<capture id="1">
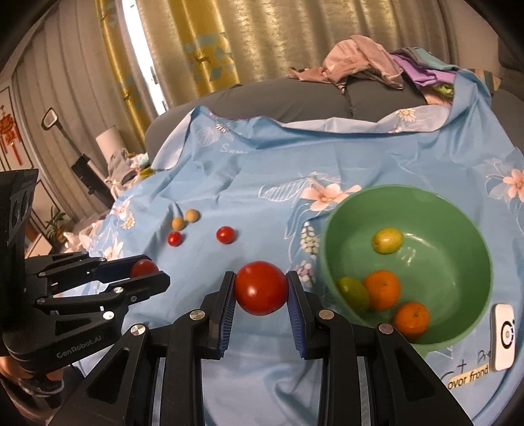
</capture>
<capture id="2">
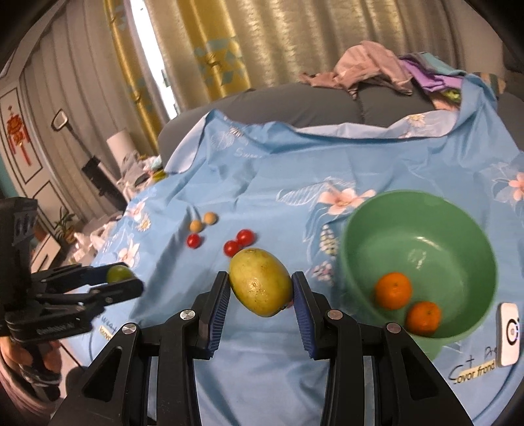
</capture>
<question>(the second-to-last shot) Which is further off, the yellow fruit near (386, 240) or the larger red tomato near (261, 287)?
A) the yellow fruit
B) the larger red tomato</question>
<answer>A</answer>
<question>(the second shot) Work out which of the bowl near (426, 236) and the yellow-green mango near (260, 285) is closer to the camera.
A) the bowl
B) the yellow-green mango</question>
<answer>B</answer>
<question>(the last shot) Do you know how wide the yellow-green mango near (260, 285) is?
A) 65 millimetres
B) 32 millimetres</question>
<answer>B</answer>
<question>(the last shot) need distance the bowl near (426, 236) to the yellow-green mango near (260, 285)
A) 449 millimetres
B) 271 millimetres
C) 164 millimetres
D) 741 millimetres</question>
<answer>B</answer>
